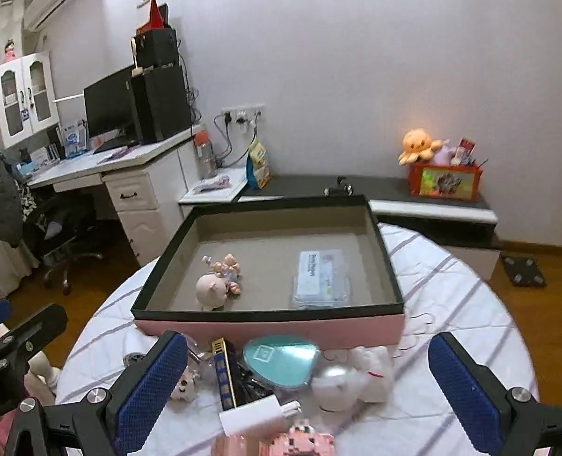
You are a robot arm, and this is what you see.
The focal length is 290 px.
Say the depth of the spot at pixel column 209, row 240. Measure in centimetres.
47.1 cm
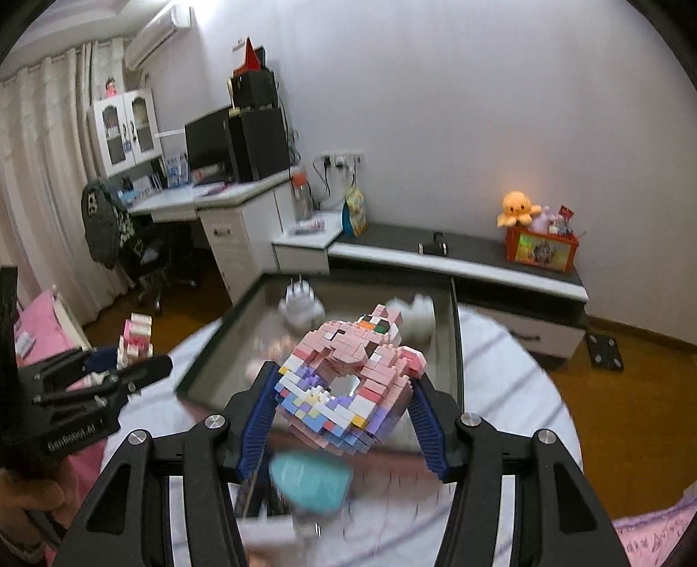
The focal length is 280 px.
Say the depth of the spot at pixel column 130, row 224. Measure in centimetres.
146.8 cm
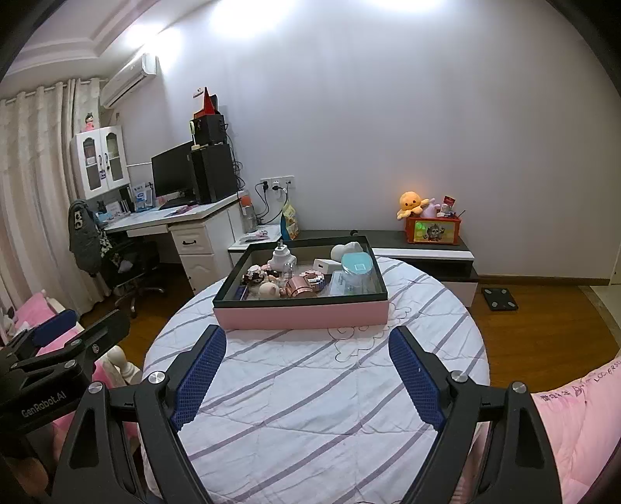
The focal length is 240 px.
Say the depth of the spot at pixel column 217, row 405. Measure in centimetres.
25.2 cm
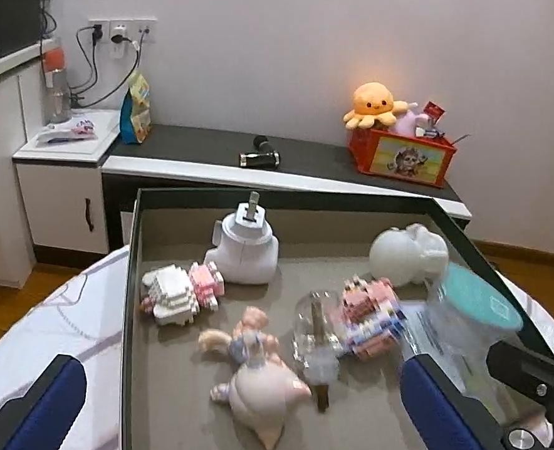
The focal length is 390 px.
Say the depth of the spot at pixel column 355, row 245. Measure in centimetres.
35.9 cm
